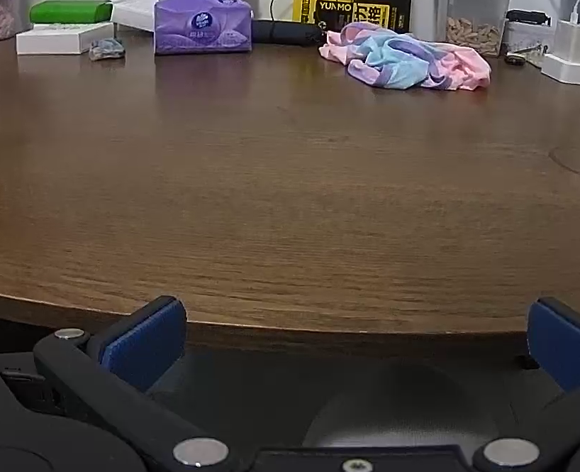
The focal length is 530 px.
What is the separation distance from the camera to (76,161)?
12.01 inches

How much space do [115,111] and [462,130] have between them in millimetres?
278

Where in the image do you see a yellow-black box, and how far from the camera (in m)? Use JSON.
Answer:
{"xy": [355, 6], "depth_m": 0.742}

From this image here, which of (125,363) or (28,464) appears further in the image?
(125,363)

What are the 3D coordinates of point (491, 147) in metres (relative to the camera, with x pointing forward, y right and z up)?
(0.354, 0.145, 0.062)

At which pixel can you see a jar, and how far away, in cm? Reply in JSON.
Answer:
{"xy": [472, 23], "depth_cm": 71.1}

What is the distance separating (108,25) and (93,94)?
1.010ft

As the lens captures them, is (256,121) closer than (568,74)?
Yes

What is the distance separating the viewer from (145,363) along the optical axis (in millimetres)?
117

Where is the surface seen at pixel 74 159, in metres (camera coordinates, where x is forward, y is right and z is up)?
(0.308, -0.136, 0.044)

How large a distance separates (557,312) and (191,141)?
27.6 centimetres

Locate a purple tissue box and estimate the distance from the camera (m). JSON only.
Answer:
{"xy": [201, 27], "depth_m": 0.606}

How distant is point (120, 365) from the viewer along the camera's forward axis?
10.5 centimetres

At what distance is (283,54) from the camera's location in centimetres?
63.9

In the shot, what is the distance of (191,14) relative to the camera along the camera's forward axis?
0.595m

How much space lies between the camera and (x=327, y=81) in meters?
0.522

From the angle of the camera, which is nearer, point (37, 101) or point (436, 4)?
point (37, 101)

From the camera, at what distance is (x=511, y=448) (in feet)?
0.195

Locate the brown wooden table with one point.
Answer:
[309, 200]

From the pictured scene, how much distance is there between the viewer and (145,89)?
1.519 ft

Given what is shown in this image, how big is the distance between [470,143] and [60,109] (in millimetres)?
329
